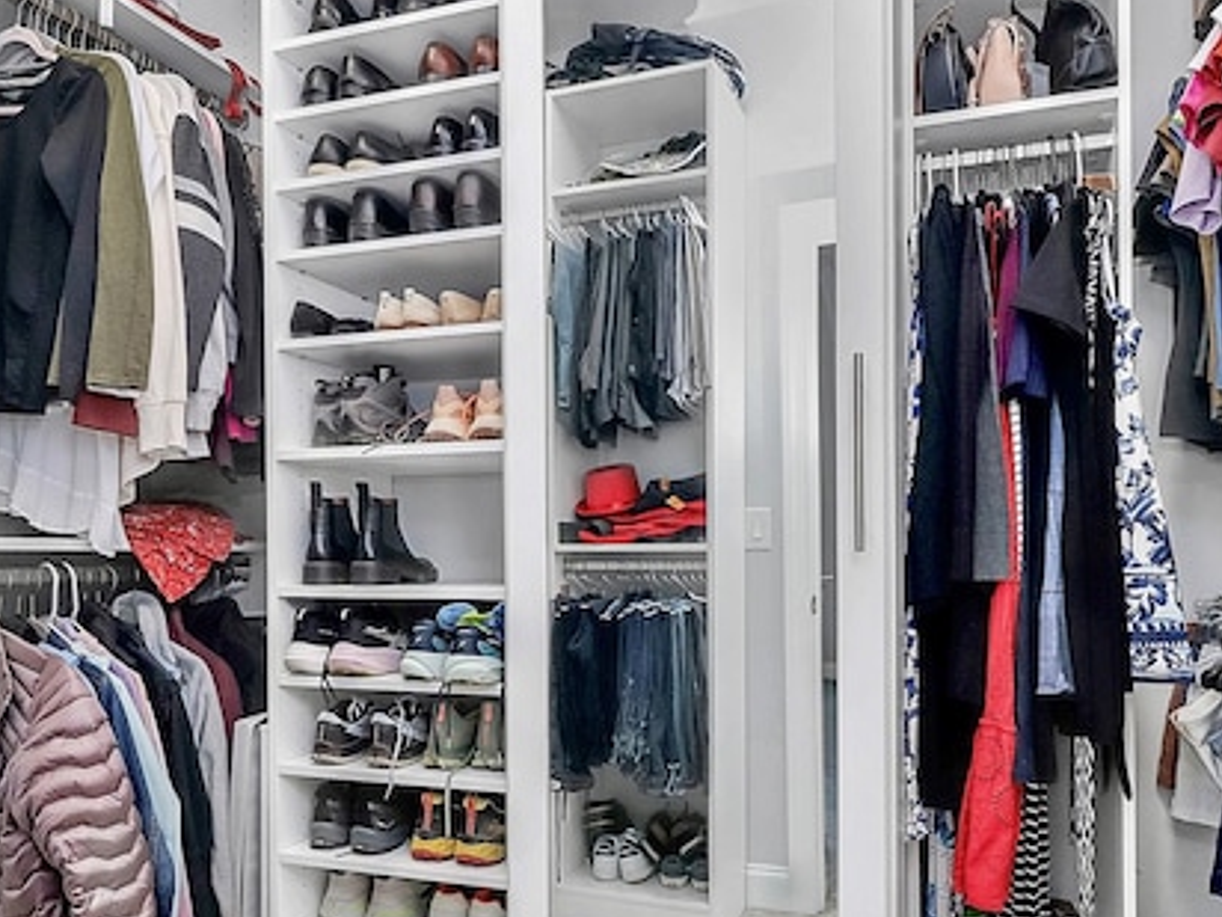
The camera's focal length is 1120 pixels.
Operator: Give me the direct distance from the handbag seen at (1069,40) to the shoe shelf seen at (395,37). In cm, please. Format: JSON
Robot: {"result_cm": 140}
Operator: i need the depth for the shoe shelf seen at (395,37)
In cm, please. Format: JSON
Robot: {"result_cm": 240}
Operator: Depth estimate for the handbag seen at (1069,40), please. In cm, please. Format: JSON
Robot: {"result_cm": 224}
